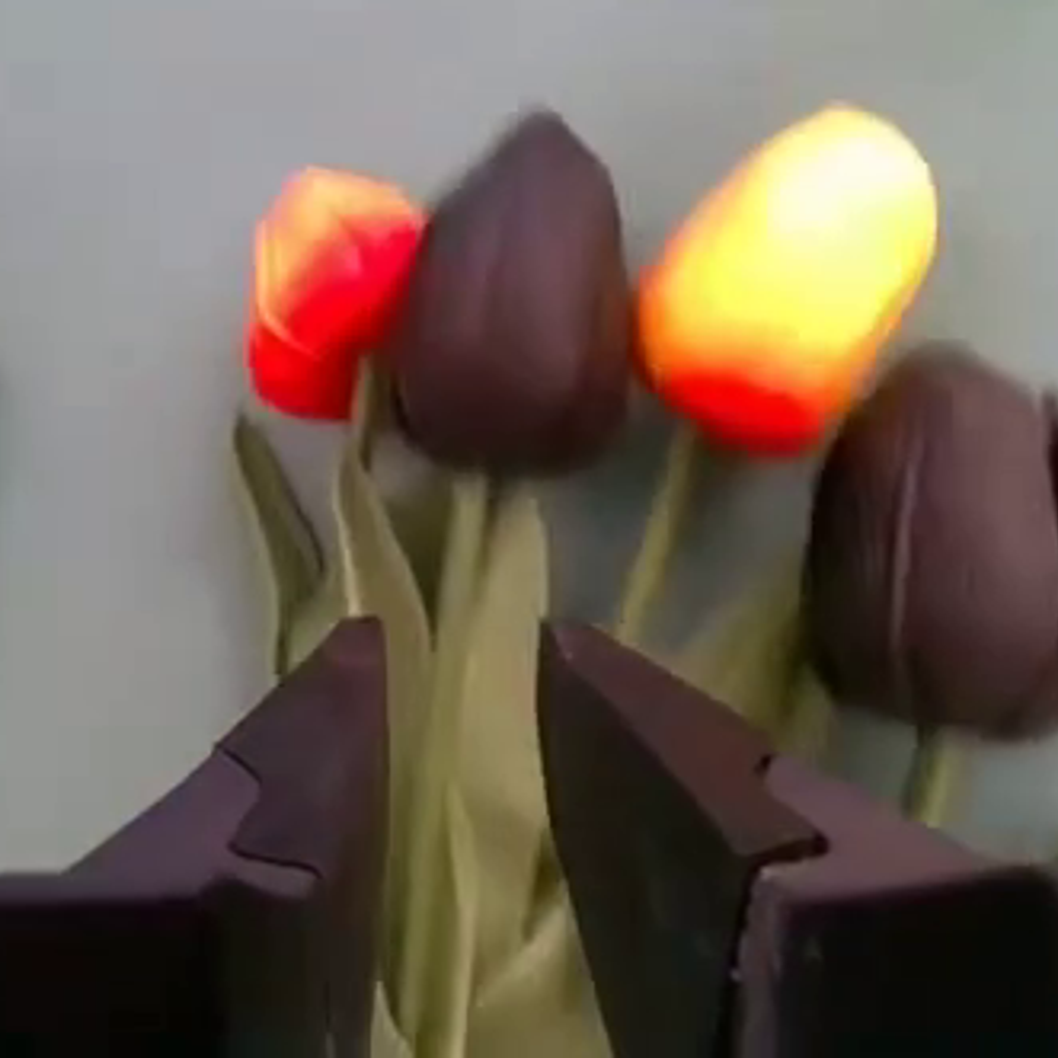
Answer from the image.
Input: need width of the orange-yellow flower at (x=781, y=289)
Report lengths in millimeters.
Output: Looks like 29mm.
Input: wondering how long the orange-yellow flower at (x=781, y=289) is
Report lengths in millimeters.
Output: About 45mm.
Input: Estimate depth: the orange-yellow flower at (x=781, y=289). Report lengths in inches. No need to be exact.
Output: That's 5in.
